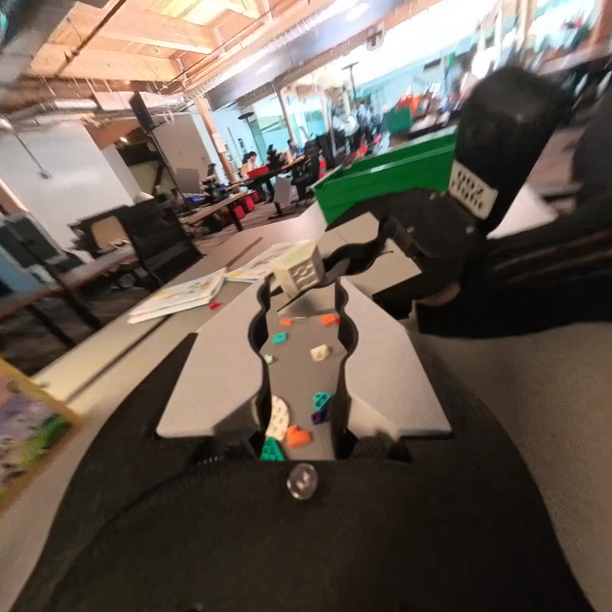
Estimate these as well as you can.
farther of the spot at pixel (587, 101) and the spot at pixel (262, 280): spot at pixel (587, 101)
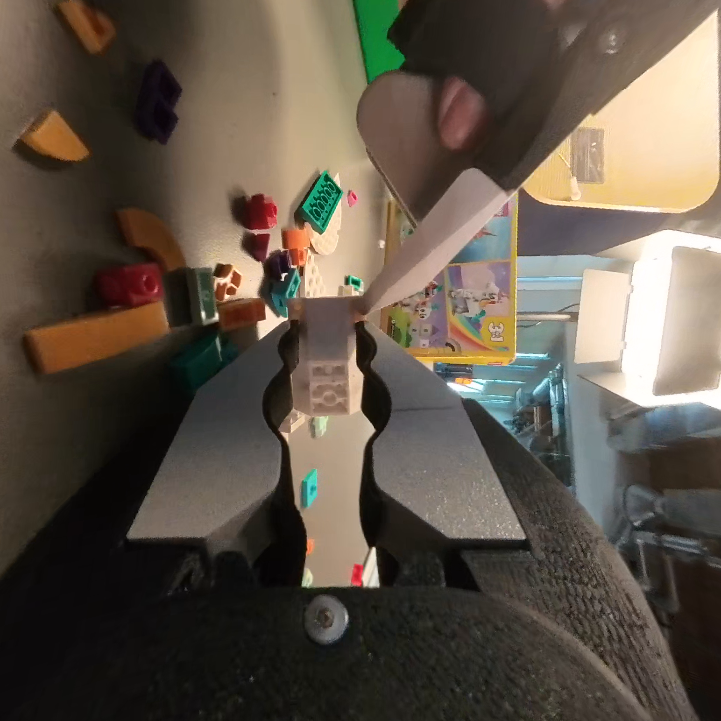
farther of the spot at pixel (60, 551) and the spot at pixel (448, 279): spot at pixel (448, 279)
